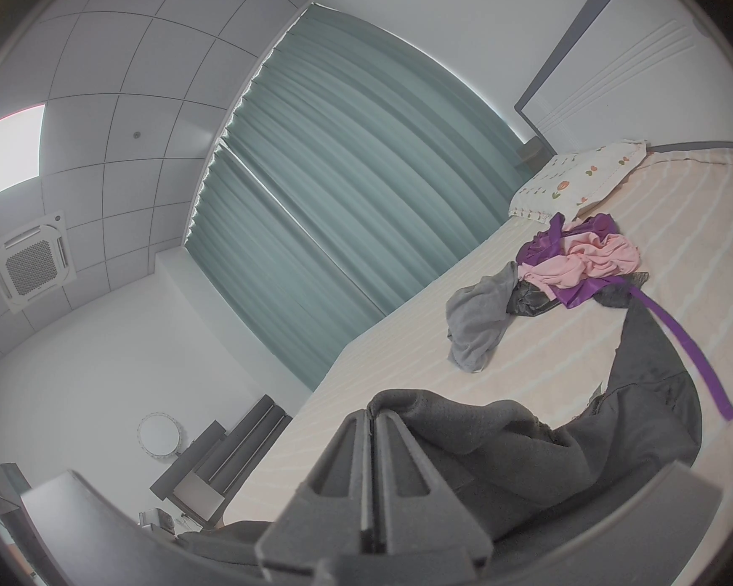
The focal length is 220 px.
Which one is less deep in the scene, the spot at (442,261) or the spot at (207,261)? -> spot at (442,261)
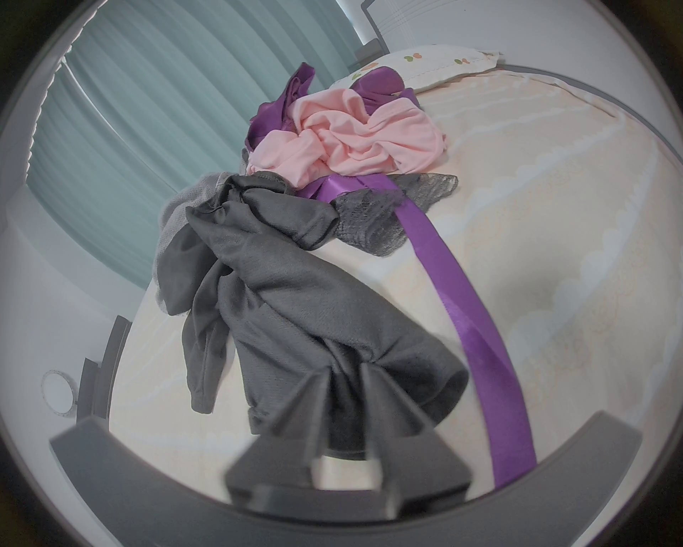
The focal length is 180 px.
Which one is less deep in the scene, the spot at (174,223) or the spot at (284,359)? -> spot at (284,359)
